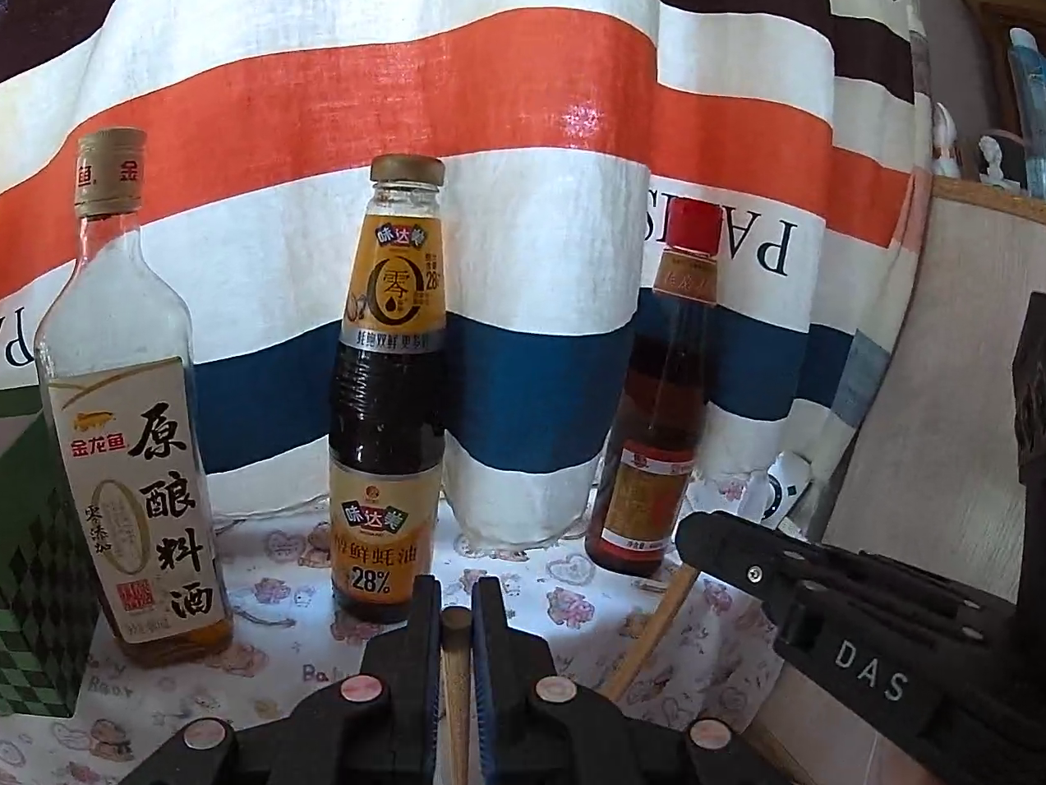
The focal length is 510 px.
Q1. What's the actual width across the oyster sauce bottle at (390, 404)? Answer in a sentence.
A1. Measured across, the oyster sauce bottle at (390, 404) comes to 5.1cm.

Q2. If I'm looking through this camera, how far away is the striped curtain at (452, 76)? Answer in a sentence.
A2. The striped curtain at (452, 76) sits 17.7cm from the camera.

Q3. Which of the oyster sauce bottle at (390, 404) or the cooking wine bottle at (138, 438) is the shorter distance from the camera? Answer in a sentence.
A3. When the oyster sauce bottle at (390, 404) and the cooking wine bottle at (138, 438) are compared by distance to the camera, the closer is the cooking wine bottle.

